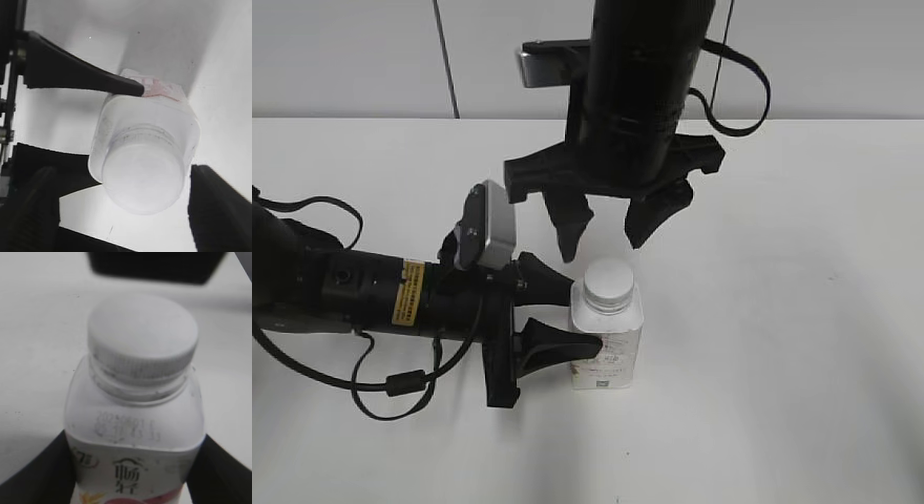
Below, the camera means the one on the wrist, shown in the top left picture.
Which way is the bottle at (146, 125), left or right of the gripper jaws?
right
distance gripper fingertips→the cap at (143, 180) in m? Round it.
approximately 0.03 metres
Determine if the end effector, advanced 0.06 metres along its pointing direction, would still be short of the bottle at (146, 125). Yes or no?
no
